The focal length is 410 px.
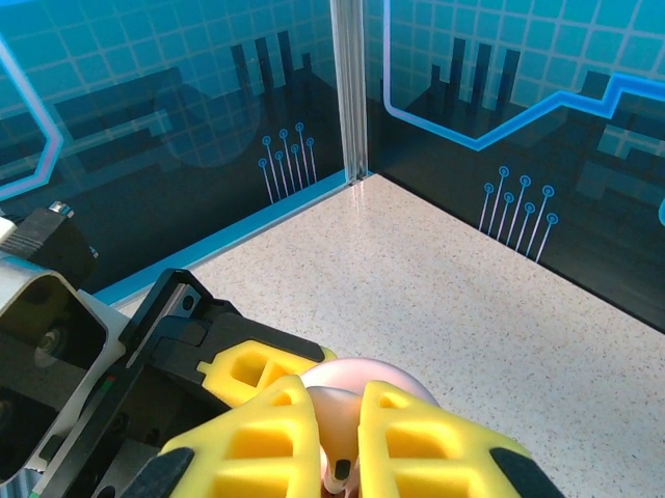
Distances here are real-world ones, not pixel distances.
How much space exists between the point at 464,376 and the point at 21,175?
0.65 metres

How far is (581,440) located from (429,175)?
18.93 inches

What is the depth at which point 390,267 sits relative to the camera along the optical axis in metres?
0.67

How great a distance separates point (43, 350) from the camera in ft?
0.33

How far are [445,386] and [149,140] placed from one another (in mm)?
559

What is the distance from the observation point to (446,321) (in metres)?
0.58

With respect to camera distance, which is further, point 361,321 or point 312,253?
point 312,253

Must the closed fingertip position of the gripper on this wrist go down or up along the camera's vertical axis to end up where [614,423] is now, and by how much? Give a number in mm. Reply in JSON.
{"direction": "down", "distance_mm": 159}

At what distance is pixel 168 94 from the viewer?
0.61m

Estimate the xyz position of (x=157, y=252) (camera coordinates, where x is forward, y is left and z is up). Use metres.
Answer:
(0.733, 0.319, 0.001)

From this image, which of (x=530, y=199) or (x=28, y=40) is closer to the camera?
(x=28, y=40)

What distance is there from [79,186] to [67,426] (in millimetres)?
574

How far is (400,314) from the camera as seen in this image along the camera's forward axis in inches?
23.34

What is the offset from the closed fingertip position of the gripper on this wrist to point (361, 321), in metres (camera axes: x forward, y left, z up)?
(0.498, -0.038, -0.064)

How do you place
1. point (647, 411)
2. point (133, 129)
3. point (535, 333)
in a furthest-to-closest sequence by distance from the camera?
point (133, 129), point (535, 333), point (647, 411)

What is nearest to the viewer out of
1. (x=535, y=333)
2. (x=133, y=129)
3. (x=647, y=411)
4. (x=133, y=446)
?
(x=133, y=446)

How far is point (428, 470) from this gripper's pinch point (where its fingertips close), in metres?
0.04

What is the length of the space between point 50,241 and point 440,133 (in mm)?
677

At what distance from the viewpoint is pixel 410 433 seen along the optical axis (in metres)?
0.07

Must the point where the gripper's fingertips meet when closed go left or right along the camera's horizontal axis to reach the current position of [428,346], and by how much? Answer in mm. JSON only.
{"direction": "right", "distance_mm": 127}

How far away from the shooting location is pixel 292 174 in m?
0.83

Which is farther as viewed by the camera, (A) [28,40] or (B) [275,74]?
(B) [275,74]

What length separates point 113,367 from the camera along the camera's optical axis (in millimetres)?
136

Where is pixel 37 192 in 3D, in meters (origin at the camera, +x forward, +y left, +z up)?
(0.568, 0.418, 0.086)

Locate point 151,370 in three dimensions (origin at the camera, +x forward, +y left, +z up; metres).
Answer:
(0.132, 0.060, -0.038)

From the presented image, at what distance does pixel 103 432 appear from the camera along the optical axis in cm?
11.9

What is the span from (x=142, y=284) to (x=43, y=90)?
326 mm
